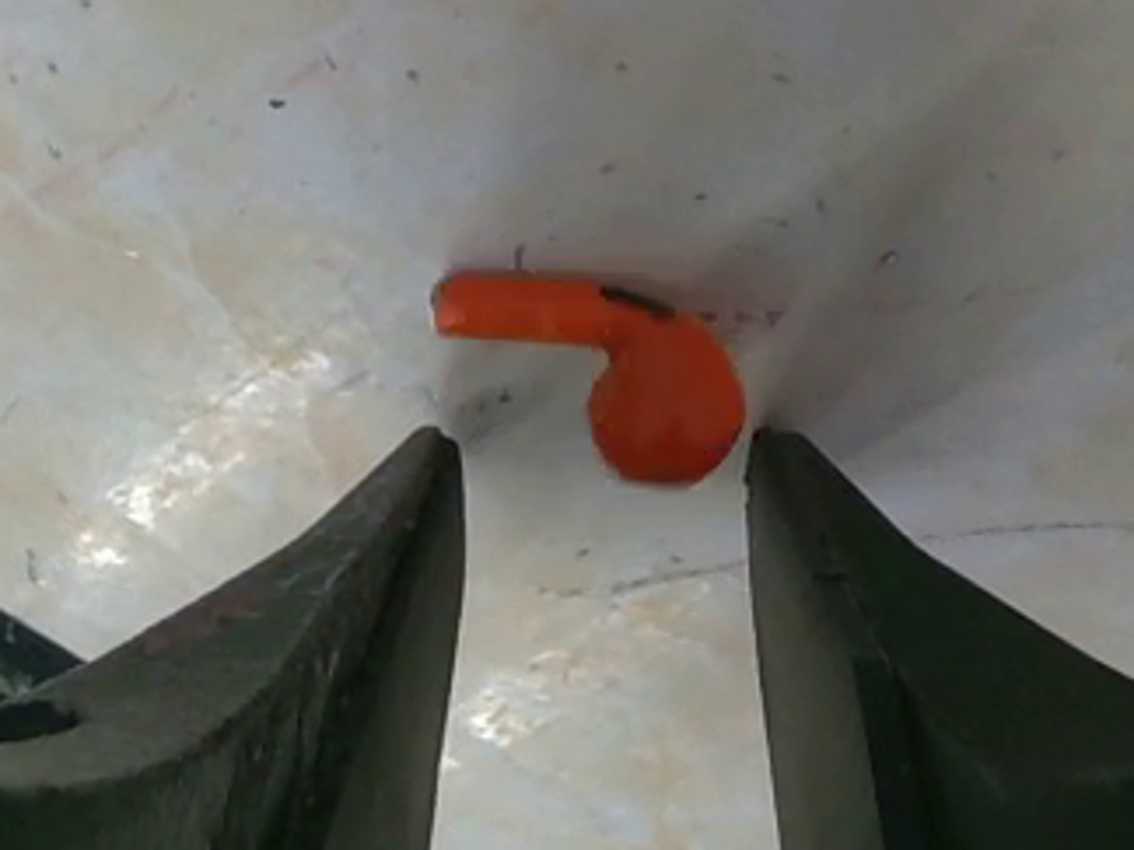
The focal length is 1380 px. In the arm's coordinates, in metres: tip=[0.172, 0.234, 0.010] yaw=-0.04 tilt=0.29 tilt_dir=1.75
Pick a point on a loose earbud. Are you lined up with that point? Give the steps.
Loose earbud: at (652, 390)
Where the gripper would land: (613, 452)
Offset right in the image ~ 0.005 m
Offset up in the image ~ 0.012 m
Image right, in the arm's axes = (cos(yaw), sin(yaw)) = (cos(-0.04), sin(-0.04)) = (0.999, -0.040)
Image up, in the arm's axes = (-sin(yaw), cos(yaw)) = (0.040, 0.999)
Move = offset right * image right + offset up * image up = 0.005 * (0.999, -0.040) + 0.012 * (0.040, 0.999) = (0.005, 0.012) m
New position = tip + move = (0.172, 0.234) + (0.005, 0.012) = (0.177, 0.246) m
Length of the move = sqrt(0.005**2 + 0.012**2) = 0.013 m
Lined up (within 0.02 m)? 0.013 < 0.02, so yes
